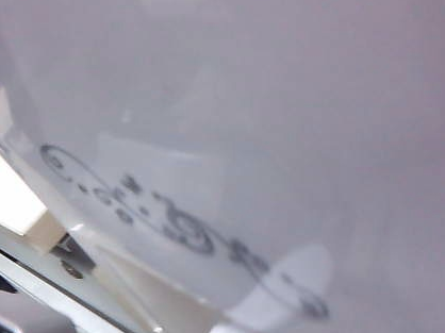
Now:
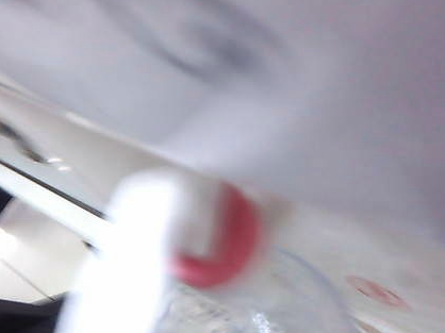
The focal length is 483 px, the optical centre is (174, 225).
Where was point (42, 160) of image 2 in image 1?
[83, 277]
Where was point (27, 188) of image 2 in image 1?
[49, 295]
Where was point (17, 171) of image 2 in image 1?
[41, 278]
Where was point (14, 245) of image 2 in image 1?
out of view
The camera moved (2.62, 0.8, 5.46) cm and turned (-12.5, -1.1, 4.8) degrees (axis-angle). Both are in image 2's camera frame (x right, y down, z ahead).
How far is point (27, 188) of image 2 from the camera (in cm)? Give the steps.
Same point in image 1: (49, 295)
Lens distortion: small
Without the rotation = (49, 295) rotated by (12.5, 1.1, -4.8) degrees = (62, 199)
Shift in x = 62 - 27 = 35 px
Pixels from centre = 62 - 174 = -112 px
Depth = (focal length × move right - pixels from centre × move ahead) / shift = (483 × 2.62 - (-112) × 5.46) / 35 = (1265.46 - (-611.52)) / 35 = 1876.98 / 35 = 53.6 cm
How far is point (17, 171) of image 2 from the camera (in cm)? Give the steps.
Same point in image 1: (41, 278)
Lens distortion: small
Without the rotation = (41, 278) rotated by (12.5, 1.1, -4.8) degrees = (52, 183)
Shift in x = 52 - 17 = 35 px
Pixels from centre = 52 - 174 = -122 px
Depth = (focal length × move right - pixels from centre × move ahead) / shift = (483 × 2.62 - (-122) × 5.46) / 35 = (1265.46 - (-666.12)) / 35 = 1931.58 / 35 = 55.2 cm
